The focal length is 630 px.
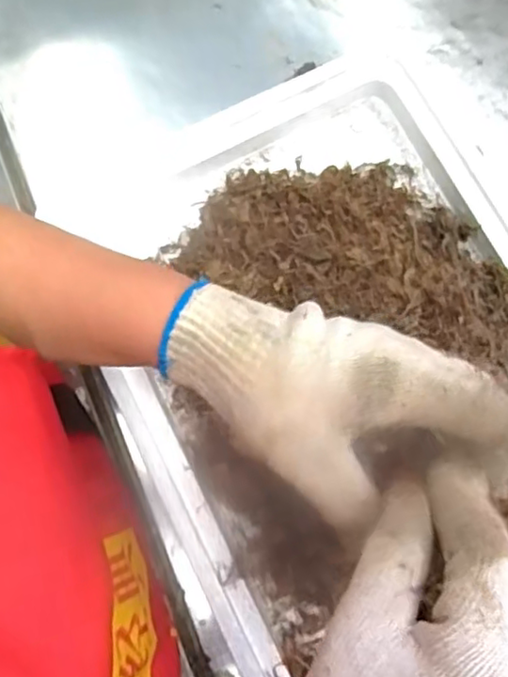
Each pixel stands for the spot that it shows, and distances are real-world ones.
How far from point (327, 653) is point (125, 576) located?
0.462 ft

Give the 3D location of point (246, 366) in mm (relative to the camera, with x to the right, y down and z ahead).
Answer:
(-3, 11, 269)

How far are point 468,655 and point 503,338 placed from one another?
0.861 ft

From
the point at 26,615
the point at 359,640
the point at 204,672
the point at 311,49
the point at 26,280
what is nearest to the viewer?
the point at 26,615

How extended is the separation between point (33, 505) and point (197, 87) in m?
0.38

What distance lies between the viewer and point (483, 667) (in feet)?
0.69

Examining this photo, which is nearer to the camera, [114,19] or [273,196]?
[273,196]

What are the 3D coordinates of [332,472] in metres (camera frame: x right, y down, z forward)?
(0.034, 0.056, 0.273)

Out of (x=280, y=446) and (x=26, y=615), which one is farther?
(x=280, y=446)

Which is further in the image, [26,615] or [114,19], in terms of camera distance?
[114,19]

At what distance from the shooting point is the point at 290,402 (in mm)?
266

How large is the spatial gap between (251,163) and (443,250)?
0.508ft

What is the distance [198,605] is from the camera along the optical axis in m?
0.44

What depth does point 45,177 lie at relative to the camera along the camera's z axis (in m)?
0.49

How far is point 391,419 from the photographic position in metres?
0.26

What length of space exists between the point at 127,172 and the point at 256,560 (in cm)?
29.6

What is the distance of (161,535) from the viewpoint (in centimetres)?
45.6

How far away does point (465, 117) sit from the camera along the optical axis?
48.7 centimetres

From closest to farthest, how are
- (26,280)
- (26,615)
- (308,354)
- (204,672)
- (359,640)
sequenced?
(26,615), (359,640), (308,354), (26,280), (204,672)

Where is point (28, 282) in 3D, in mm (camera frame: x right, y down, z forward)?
(-104, -27, 296)

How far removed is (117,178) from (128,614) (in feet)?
1.00

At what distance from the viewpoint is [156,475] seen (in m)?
0.41

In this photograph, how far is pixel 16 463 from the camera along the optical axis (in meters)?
0.23
